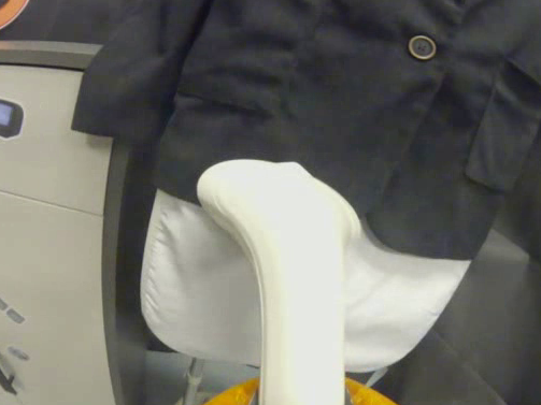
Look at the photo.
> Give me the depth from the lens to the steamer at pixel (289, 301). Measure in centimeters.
about 12.2 centimeters
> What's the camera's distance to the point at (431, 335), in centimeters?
about 93.1 centimeters
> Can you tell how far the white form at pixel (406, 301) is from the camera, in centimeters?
about 32.2 centimeters
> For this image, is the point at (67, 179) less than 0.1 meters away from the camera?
no
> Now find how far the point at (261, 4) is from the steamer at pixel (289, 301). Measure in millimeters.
about 229 millimeters
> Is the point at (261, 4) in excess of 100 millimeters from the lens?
yes
